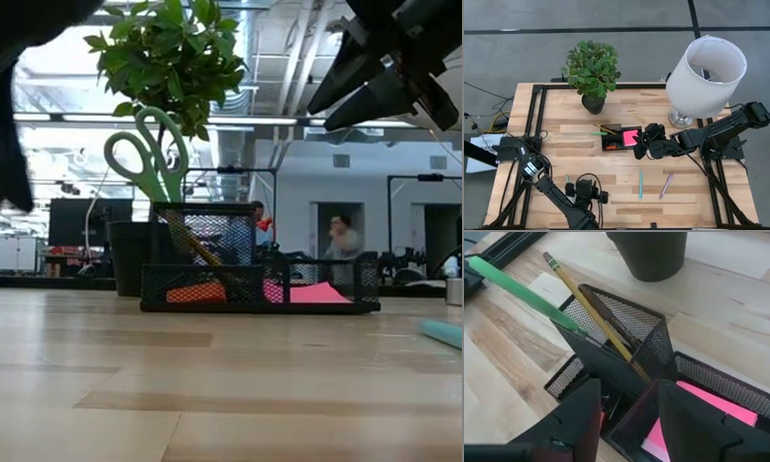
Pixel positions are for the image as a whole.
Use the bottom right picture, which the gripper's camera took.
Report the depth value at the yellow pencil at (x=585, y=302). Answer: Looks like 10.1 in.
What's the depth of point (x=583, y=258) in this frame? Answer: The depth is 19.2 in.
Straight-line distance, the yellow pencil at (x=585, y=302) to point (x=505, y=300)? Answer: ~11.2 in
